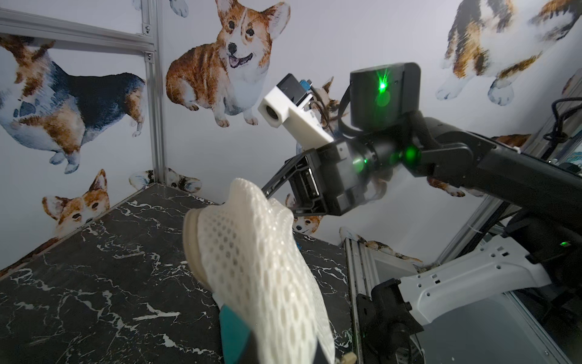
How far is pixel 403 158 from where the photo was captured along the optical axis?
10.63 inches

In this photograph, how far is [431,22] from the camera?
1.487ft

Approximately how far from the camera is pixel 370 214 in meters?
0.68

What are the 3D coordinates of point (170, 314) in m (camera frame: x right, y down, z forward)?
(-0.231, 0.259, 0.412)

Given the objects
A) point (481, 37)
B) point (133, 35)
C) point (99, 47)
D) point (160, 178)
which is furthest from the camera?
point (160, 178)

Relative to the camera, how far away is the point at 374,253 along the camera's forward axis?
711 millimetres

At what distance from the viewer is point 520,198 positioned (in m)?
0.24

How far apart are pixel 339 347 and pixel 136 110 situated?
0.80 m

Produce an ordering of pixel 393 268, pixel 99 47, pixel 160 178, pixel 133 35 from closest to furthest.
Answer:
1. pixel 99 47
2. pixel 133 35
3. pixel 393 268
4. pixel 160 178

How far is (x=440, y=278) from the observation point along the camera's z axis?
1.258 feet

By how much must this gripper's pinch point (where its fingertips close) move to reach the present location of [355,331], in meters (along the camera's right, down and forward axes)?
(0.164, 0.283, 0.375)

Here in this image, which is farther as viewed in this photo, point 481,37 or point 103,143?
point 103,143

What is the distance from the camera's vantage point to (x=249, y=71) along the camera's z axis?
0.59 m

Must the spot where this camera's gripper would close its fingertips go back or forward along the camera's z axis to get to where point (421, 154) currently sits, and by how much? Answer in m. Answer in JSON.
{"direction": "forward", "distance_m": 0.155}

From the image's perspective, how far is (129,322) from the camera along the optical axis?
0.39m

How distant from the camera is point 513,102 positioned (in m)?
0.47

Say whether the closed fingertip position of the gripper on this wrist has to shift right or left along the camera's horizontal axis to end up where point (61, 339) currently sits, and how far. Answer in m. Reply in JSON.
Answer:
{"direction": "left", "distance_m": 0.376}

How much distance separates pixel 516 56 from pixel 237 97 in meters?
0.67

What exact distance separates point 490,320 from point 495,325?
1.4cm

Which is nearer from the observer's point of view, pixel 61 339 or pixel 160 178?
pixel 61 339

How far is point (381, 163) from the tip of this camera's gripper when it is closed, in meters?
0.21

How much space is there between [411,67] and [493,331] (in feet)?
2.45

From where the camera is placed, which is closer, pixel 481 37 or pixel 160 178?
pixel 481 37

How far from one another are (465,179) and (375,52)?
38.2 centimetres

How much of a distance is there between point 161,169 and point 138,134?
0.15m

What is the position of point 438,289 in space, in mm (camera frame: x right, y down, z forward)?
(287, 194, 377)

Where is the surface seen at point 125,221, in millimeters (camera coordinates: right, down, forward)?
(-448, 116, 574)
